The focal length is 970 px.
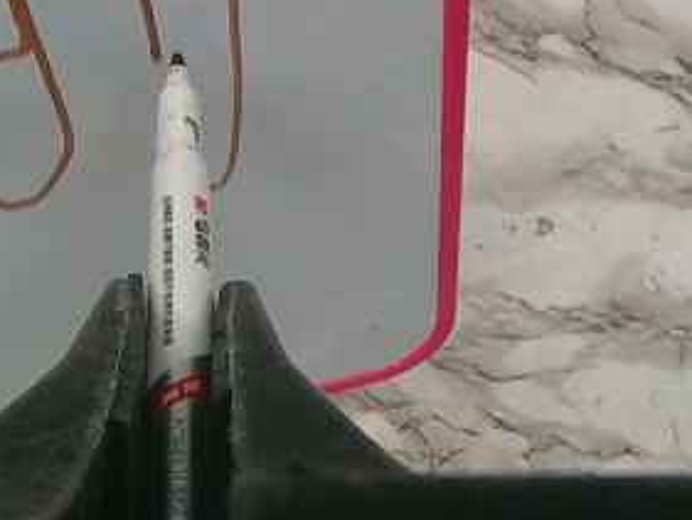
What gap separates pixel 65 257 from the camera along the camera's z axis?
22.5 cm

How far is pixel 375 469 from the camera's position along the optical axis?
0.270 ft

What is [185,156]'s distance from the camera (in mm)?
165

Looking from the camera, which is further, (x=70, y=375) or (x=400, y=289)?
(x=400, y=289)

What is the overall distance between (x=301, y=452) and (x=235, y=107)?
140 mm

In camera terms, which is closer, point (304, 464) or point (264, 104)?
point (304, 464)

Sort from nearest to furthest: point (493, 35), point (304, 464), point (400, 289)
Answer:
point (304, 464), point (400, 289), point (493, 35)

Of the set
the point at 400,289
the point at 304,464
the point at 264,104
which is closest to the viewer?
the point at 304,464

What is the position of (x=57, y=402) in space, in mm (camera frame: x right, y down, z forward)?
(-29, 14, 95)

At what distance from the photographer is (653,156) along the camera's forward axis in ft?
1.212

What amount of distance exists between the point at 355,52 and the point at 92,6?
0.060 meters

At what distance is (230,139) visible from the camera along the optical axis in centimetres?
22.1

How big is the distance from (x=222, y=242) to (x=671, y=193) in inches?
7.62

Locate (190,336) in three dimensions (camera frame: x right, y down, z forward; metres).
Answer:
(-0.021, 0.010, 0.128)

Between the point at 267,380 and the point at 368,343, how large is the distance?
18.9 centimetres

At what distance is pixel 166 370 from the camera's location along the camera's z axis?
12.2 cm

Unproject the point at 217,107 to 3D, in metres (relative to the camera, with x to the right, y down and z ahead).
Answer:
(-0.029, -0.034, 0.213)

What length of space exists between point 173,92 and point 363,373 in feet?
0.484

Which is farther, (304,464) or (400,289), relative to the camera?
(400,289)

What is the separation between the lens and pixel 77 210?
0.219 m

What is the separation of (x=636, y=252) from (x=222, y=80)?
0.199 metres

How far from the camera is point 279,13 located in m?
0.199

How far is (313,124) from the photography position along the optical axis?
8.84 inches
